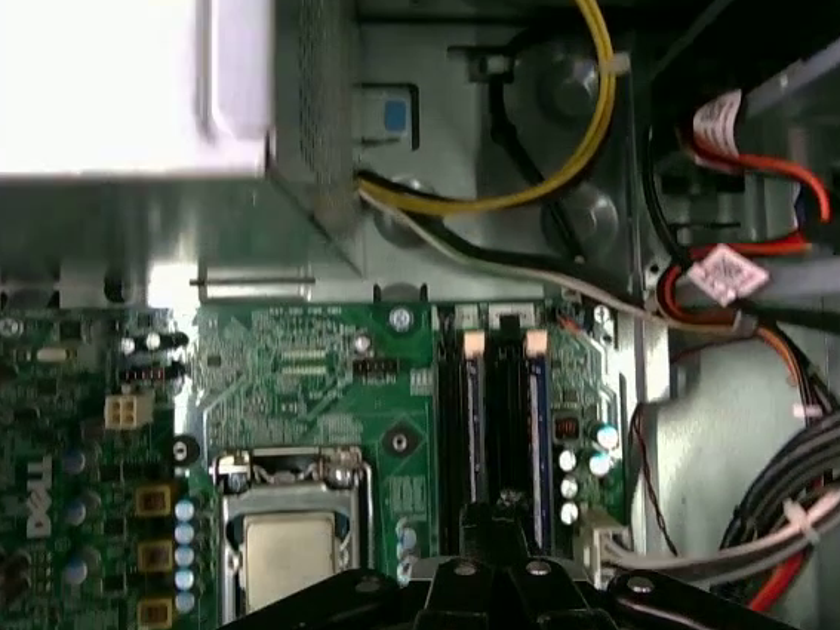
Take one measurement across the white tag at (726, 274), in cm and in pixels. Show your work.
Real span ≈ 1.4 cm
Edge pixels: (706, 258), (750, 293)
Apparent span = √((750 − 706)² + (293 − 258)²) = 56 px
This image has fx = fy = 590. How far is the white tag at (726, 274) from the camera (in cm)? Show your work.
Depth = focal length × real span ÷ apparent span = 590 × 1.4 ÷ 56 = 14.8 cm
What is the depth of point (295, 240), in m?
0.121
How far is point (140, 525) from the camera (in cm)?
19.6
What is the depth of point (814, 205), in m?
0.147
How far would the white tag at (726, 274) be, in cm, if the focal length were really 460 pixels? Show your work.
Depth = focal length × real span ÷ apparent span = 460 × 1.4 ÷ 56 = 11.5 cm
